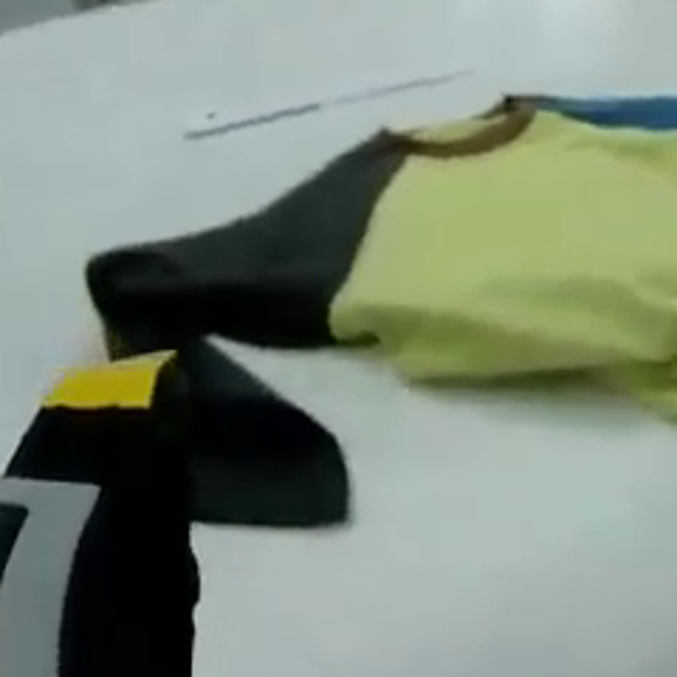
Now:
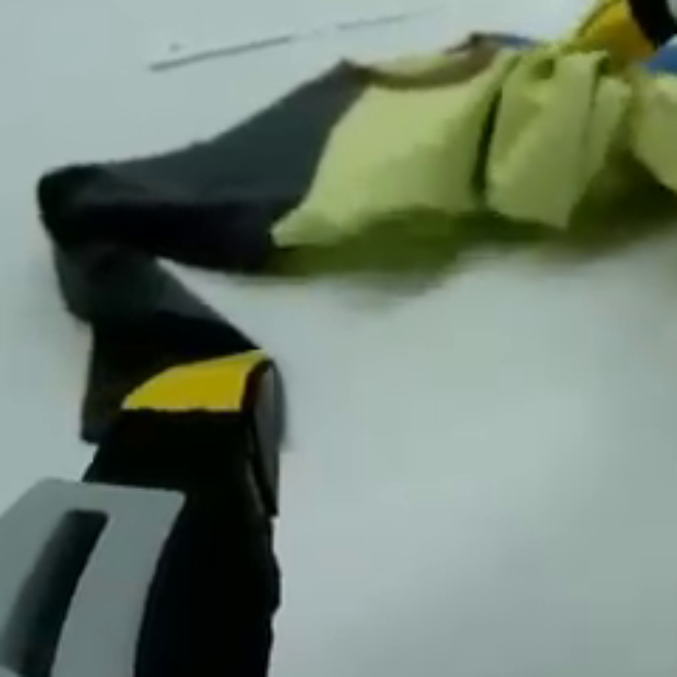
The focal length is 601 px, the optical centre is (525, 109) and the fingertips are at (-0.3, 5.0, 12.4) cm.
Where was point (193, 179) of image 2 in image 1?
[244, 257]
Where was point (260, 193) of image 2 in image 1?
[313, 269]
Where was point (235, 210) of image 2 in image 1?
[288, 288]
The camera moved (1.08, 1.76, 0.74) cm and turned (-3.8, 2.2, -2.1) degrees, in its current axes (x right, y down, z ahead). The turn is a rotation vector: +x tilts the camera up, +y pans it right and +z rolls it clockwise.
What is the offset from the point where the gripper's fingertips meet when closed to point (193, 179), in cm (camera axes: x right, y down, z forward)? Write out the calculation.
Match in image 1: (244, 257)
Lens distortion: too large to triangulate
Estimated depth: about 29.4 cm
Right of the camera: about -18.3 cm
Down from the camera: about 3.9 cm
From the fingertips = (right, down, depth) - fingertips = (-18.3, 3.9, 29.4) - (-0.3, 5.0, 12.4) = (-18.0, -1.1, 17.0) cm
Is that point where the fingertips would close? no
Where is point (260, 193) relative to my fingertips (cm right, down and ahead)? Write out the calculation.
Match in image 1: (313, 269)
Lens distortion: too large to triangulate
Estimated depth: about 29.8 cm
Right of the camera: about -14.2 cm
Down from the camera: about 4.5 cm
From the fingertips = (right, down, depth) - fingertips = (-14.2, 4.5, 29.8) - (-0.3, 5.0, 12.4) = (-13.9, -0.5, 17.4) cm
Is that point where the fingertips would close? no
